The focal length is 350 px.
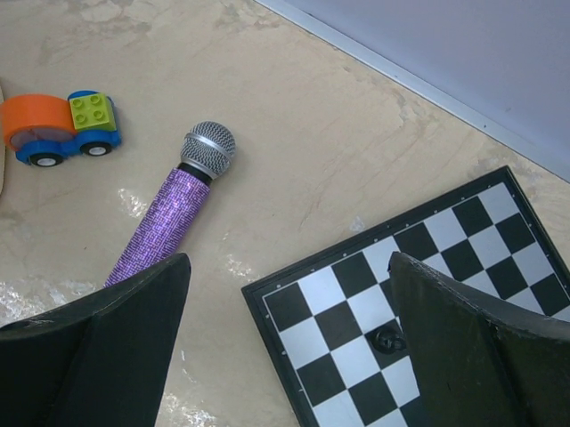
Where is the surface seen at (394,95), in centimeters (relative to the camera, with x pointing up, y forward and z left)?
(14.6, 41.2, -12.2)

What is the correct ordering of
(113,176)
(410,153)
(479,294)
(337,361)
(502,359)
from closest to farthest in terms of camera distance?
(502,359)
(479,294)
(337,361)
(113,176)
(410,153)

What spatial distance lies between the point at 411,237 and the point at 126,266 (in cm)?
27.2

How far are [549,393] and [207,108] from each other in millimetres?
382

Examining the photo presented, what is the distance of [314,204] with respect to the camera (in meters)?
0.372

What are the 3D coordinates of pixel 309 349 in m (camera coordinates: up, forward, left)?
(-0.119, 0.320, -0.016)

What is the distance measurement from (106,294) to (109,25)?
1.347 ft

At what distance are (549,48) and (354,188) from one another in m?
0.227

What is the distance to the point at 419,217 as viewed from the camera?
1.179ft

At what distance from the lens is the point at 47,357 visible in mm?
64

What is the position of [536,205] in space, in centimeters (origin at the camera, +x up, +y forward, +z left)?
(1.6, 40.1, -28.3)

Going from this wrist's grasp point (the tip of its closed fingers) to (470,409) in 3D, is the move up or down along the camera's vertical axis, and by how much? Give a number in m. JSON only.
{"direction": "down", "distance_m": 0.028}

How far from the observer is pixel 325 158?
0.384 meters

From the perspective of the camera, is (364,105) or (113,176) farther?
(364,105)

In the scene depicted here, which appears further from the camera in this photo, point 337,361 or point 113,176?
point 113,176

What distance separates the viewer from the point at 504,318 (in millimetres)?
78

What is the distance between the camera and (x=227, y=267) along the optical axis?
0.348 meters

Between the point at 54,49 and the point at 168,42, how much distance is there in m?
0.121

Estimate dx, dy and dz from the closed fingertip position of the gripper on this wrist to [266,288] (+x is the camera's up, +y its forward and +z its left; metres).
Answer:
(-0.047, 0.179, 0.022)

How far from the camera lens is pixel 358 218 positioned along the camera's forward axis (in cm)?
37.3

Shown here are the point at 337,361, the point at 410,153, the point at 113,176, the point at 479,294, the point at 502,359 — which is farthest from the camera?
the point at 410,153

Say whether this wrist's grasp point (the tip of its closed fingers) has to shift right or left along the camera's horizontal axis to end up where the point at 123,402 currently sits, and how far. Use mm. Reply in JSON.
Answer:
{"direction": "left", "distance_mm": 44}

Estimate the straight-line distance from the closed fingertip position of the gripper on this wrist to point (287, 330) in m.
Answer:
0.192

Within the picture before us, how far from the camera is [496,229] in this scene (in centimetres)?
36.6

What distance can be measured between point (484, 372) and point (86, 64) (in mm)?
451

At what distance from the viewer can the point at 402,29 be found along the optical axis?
395 mm

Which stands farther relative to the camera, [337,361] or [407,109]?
[407,109]
